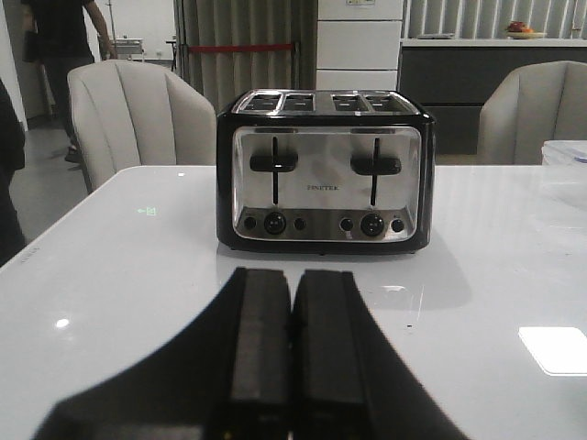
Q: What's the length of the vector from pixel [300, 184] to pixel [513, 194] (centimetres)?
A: Roughly 44.3 cm in a straight line.
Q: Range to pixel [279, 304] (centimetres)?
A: Approximately 10.0 cm.
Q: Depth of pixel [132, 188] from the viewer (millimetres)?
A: Looks like 796 mm.
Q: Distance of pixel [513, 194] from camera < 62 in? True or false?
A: true
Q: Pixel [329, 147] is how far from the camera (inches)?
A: It's 19.8 in away.
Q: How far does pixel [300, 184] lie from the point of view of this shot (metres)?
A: I'd say 0.521 m.
